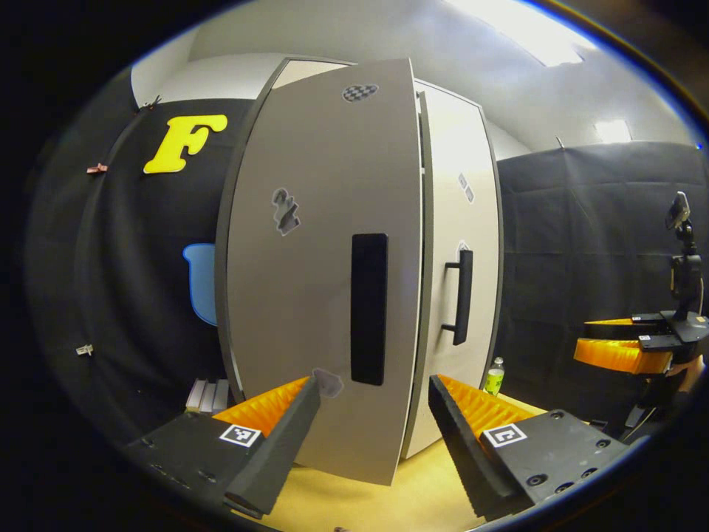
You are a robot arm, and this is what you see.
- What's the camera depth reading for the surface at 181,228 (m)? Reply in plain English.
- 0.650 metres from the camera.
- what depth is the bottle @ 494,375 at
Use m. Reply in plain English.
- About 0.644 metres from the camera.
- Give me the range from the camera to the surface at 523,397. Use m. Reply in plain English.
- Maybe 0.775 metres.
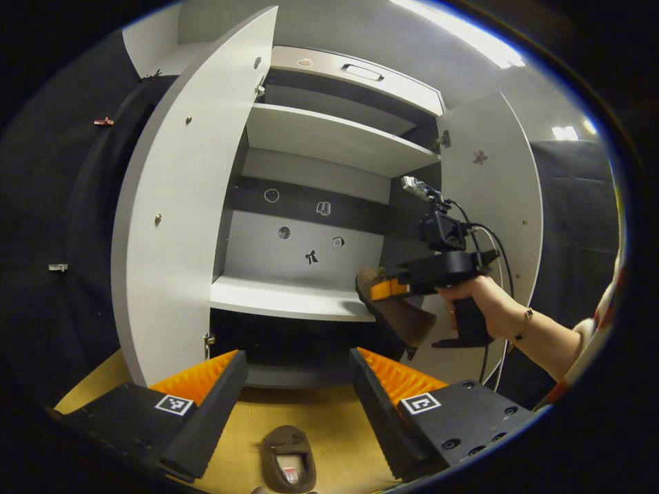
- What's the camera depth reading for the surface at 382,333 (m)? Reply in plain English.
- 0.592 metres from the camera.
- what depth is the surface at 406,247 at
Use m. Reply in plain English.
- About 0.605 metres from the camera.
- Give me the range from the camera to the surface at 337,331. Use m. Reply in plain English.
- Maybe 0.700 metres.
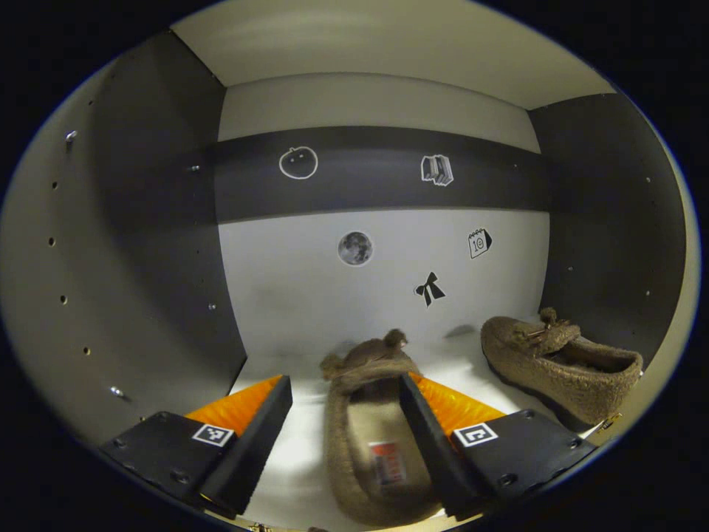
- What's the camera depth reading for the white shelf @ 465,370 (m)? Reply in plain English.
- 0.236 metres from the camera.
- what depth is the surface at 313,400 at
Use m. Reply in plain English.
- About 0.207 metres from the camera.
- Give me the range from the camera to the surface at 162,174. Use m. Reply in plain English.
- Maybe 0.132 metres.
